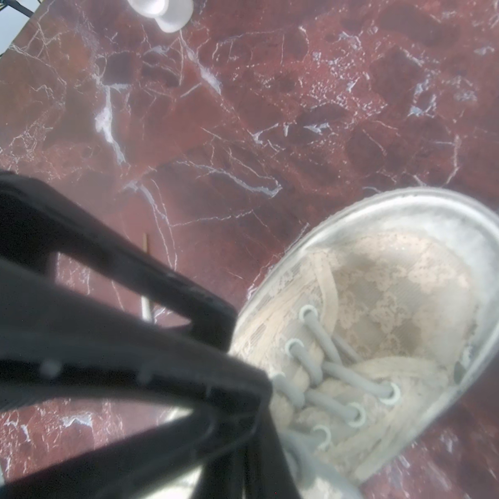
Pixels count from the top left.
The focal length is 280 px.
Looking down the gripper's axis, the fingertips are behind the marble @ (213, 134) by 177mm.
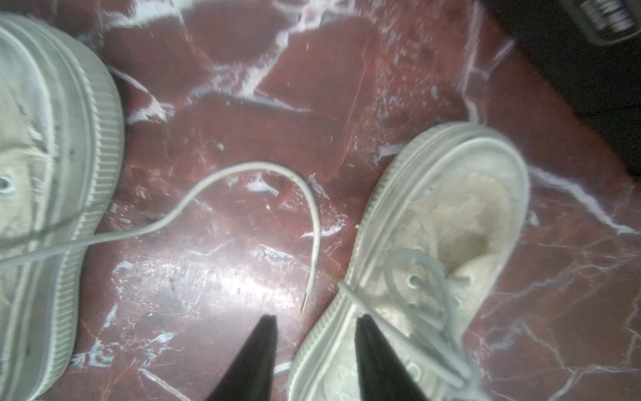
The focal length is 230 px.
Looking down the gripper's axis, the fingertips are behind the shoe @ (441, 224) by 58mm.
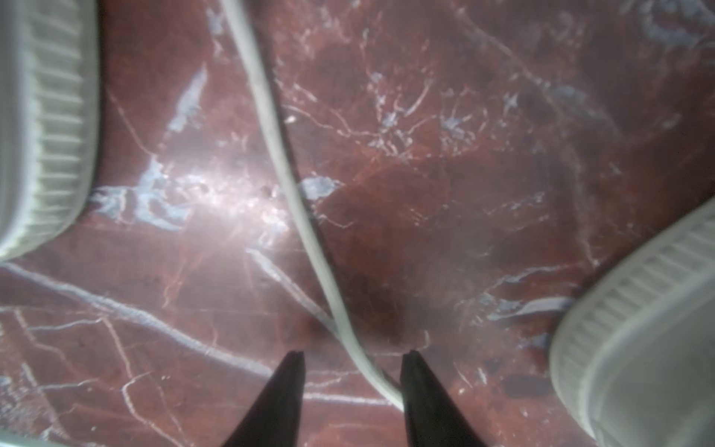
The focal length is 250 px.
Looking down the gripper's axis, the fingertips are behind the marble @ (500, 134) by 20mm.
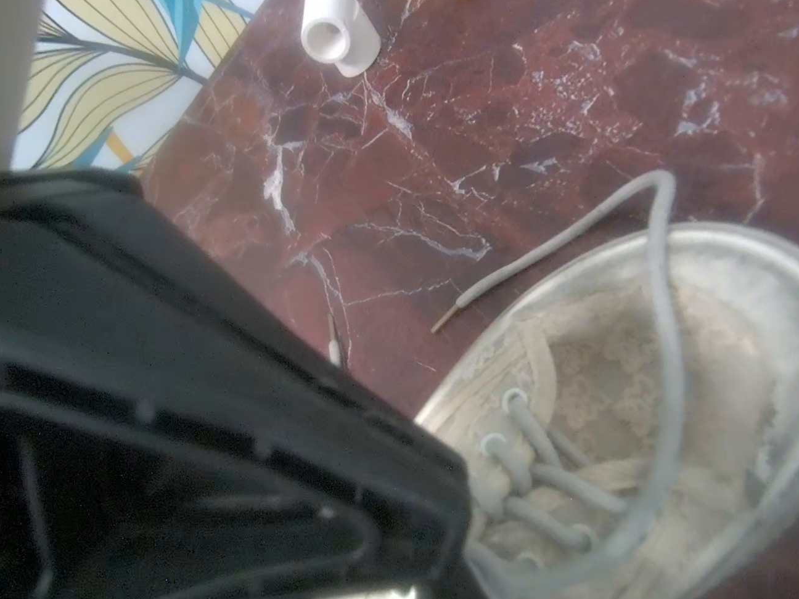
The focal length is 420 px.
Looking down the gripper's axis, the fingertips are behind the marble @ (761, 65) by 135mm.
